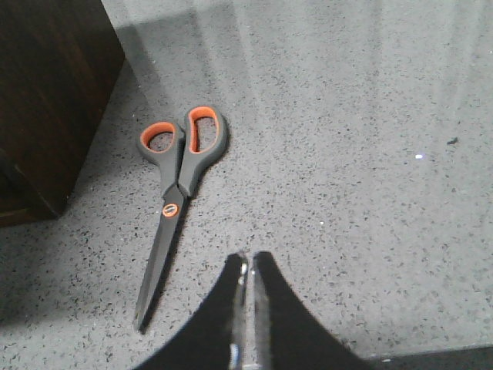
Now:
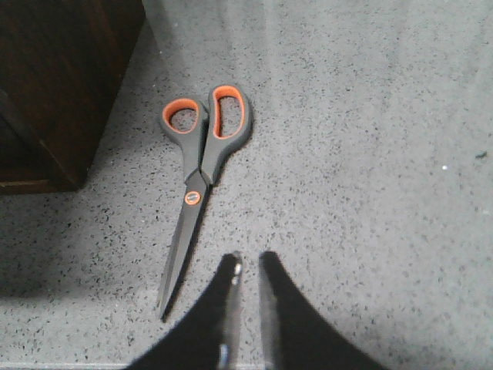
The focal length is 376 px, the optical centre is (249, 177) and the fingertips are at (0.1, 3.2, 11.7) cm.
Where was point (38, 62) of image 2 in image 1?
[12, 93]
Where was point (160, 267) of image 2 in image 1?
[139, 281]
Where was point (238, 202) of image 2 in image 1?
[216, 210]
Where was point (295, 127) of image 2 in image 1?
[270, 137]
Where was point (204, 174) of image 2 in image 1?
[181, 187]
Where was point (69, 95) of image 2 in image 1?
[46, 124]
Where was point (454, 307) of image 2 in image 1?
[441, 285]
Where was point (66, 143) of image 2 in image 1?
[44, 170]
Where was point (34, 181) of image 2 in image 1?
[13, 211]
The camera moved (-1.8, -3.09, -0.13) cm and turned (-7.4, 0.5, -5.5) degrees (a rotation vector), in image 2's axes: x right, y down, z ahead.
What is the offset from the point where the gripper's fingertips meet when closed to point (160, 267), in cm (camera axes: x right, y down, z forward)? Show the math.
In image 1: (139, 281)
Lens distortion: small
Without the rotation = (139, 281) rotated by (7.4, -0.5, 5.5) degrees = (131, 220)
Shift in y = 220 − 267 = -47 px
Pixels from centre = 220 − 177 = 43 px
Depth = (focal length × move down − pixels from centre × move ahead) ÷ shift = (376 × (-3.09) − 43 × (-0.13)) ÷ (-47) = (-1161.84 − (-5.59)) ÷ (-47) = -1156.25 ÷ (-47) = 24.6 cm
Right of the camera = (x − centre x) × depth ÷ focal length = (160 − 249) × 24.6 ÷ 376 = -5.8 cm
Down from the camera = (y − centre y) × depth ÷ focal length = (267 − 177) × 24.6 ÷ 376 = 5.9 cm
Offset = (right, down, depth) − fingertips = (-5.8, 5.9, 24.6) − (0.1, 3.2, 11.7) = (-5.9, 2.7, 12.9) cm
Between the fingers? no
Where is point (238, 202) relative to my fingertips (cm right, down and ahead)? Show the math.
In image 1: (216, 210)
Lens distortion: small
Without the rotation = (216, 210) rotated by (7.4, -0.5, 5.5) degrees = (212, 158)
Shift in y = 158 − 202 = -44 px
Pixels from centre = 158 − 177 = -19 px
Depth = (focal length × move down − pixels from centre × move ahead) ÷ shift = (376 × (-3.09) − (-19) × (-0.13)) ÷ (-44) = (-1161.84 − 2.47) ÷ (-44) = -1164.31 ÷ (-44) = 26.5 cm
Right of the camera = (x − centre x) × depth ÷ focal length = (238 − 249) × 26.5 ÷ 376 = -0.8 cm
Down from the camera = (y − centre y) × depth ÷ focal length = (202 − 177) × 26.5 ÷ 376 = 1.8 cm
Offset = (right, down, depth) − fingertips = (-0.8, 1.8, 26.5) − (0.1, 3.2, 11.7) = (-0.9, -1.4, 14.8) cm
Between the fingers? no
